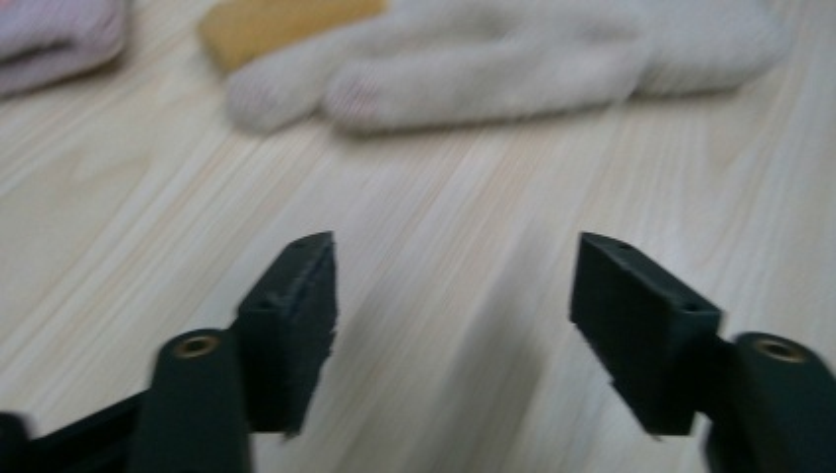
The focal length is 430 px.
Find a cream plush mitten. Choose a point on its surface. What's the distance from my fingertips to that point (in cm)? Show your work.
Where the fingertips would meet: pixel (456, 261), depth ~ 11.2 cm
Cream plush mitten: pixel (450, 62), depth ~ 13.2 cm
Ahead = object depth - fingertip depth = 13.2 - 11.2 = 2.0 cm
Right of the fingertips ~ 0.0 cm
Down from the fingertips ~ -6.1 cm
Distance = sqrt(ahead**2 + right**2 + down**2) = sqrt(2.0**2 + 0.0**2 + (-6.1)**2) = 6.4 cm
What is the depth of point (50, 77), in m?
0.143
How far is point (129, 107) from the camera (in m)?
0.147
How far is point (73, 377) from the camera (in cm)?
10.9
